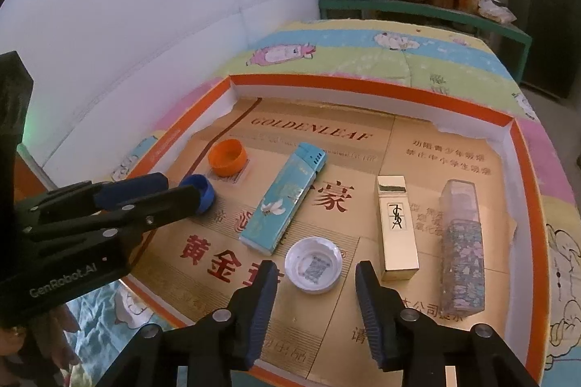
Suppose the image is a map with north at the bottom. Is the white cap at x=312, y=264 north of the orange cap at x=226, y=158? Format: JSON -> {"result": "yes"}
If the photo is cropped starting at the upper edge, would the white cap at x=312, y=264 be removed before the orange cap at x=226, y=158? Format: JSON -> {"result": "no"}
